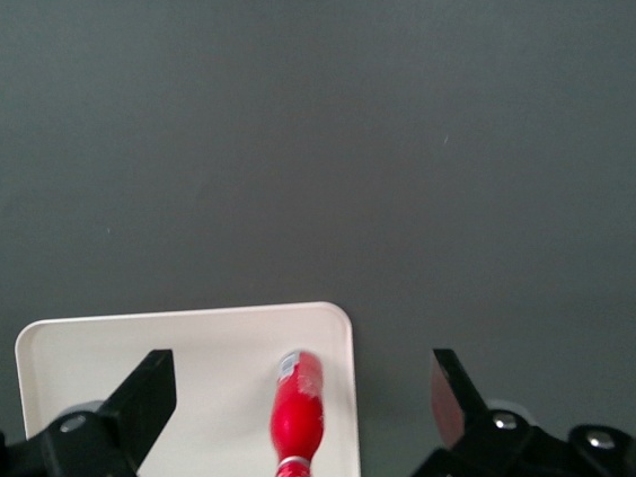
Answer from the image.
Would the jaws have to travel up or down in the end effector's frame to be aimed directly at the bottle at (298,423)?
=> down
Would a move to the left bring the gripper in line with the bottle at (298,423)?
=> yes
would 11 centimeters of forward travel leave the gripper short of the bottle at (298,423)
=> yes
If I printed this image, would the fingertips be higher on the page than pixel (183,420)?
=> yes
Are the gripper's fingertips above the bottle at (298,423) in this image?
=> yes
